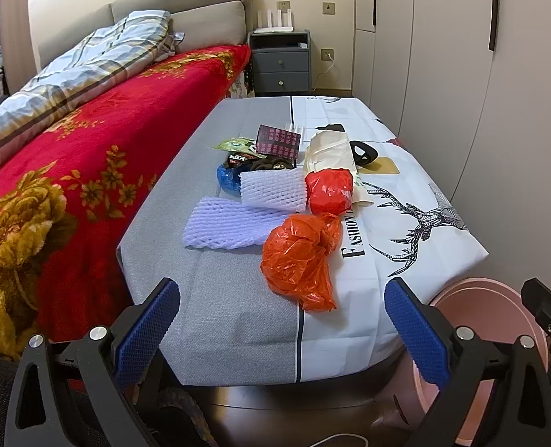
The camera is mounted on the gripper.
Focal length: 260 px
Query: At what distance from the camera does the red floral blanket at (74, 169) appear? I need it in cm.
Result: About 26.8 cm from the camera.
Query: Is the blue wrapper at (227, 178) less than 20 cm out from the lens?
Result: no
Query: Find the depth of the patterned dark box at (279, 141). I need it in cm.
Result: Maybe 44.2 cm.
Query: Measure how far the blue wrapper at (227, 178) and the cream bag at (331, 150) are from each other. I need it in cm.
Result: They're about 17.7 cm apart.
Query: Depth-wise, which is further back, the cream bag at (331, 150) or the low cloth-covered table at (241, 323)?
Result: That's the cream bag.
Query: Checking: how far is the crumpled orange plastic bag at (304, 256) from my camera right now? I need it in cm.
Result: Roughly 23.9 cm from the viewpoint.
